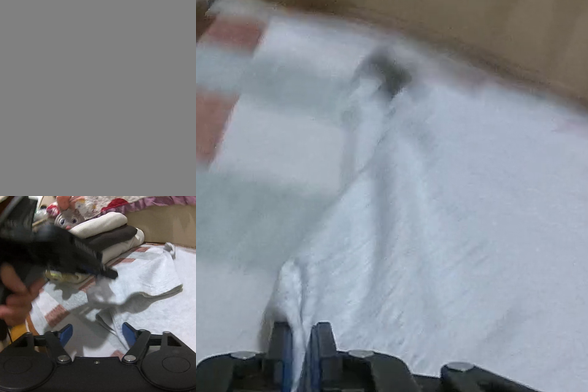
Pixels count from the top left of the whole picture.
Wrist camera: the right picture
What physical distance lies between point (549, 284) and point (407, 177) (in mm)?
109

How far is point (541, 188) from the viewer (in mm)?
340

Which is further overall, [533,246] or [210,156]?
[533,246]

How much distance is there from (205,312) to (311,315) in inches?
1.71

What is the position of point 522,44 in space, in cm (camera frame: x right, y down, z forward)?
(14.7, -16.5, 47.3)

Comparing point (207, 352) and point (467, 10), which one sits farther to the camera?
point (467, 10)

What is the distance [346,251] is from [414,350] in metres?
0.058

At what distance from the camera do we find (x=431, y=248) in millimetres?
245

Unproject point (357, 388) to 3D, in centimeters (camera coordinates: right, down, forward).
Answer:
(-0.7, 4.3, 9.7)

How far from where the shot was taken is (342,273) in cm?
20.8

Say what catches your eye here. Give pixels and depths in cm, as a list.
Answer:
- pale towelling garment (476, 240): 26.6 cm

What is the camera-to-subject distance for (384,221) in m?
0.245

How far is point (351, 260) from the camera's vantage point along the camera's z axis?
0.217m

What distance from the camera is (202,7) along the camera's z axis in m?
0.329

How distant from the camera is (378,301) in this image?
0.678 feet

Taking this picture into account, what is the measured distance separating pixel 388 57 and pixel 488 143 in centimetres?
11.2

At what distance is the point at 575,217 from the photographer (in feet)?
1.101

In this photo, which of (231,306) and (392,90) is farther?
(392,90)
